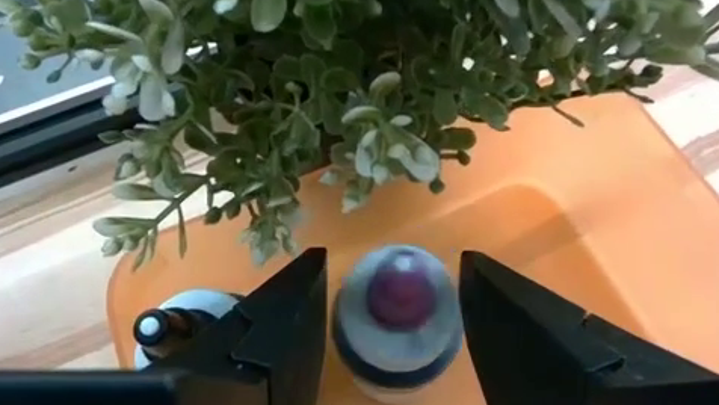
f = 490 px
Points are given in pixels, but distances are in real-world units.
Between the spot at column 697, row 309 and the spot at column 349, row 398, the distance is 0.153 meters.
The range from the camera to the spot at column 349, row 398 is 0.193 meters.
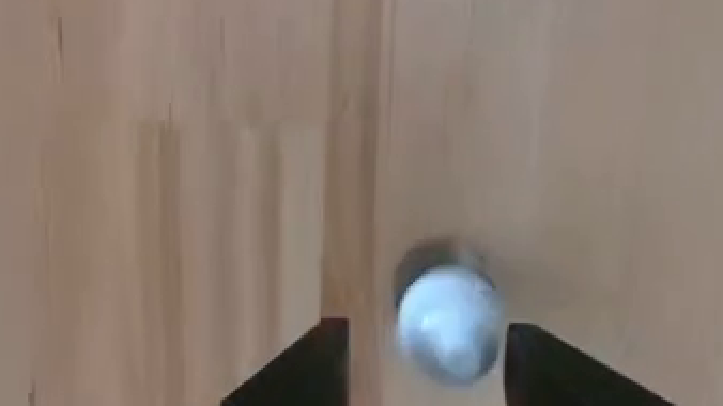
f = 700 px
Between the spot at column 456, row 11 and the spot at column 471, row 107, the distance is 0.020 meters.
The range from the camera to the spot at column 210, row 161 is 0.148 meters.
